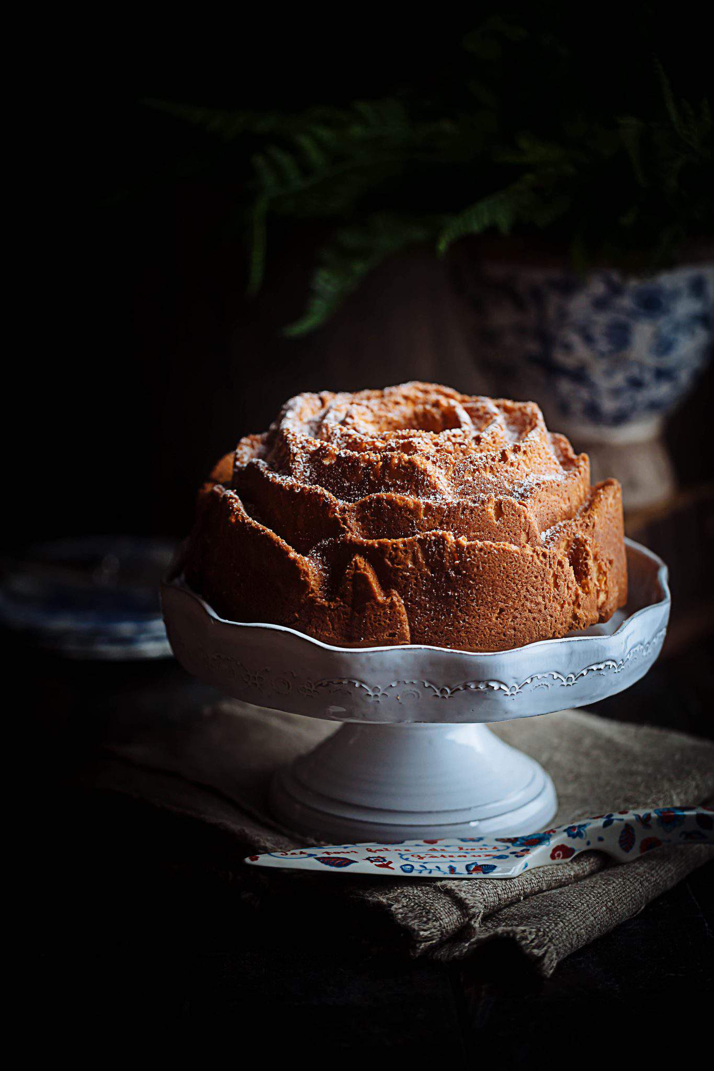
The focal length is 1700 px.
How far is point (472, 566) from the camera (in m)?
0.890
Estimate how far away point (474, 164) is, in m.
1.271
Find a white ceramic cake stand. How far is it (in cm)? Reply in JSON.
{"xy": [419, 716], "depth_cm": 88.2}
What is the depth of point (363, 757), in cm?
97.4
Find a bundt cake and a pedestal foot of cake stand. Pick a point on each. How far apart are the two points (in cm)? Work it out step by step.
Bundt cake: pixel (410, 524), depth ≈ 90.3 cm
Pedestal foot of cake stand: pixel (412, 786), depth ≈ 95.8 cm
Offset across the image ≈ 14.8 cm
Depth offset = 95.8 - 90.3 = 5.5 cm
Straight-line distance = √(offset across the image² + depth offset²) = √(14.8² + 5.5²) = 15.8 cm
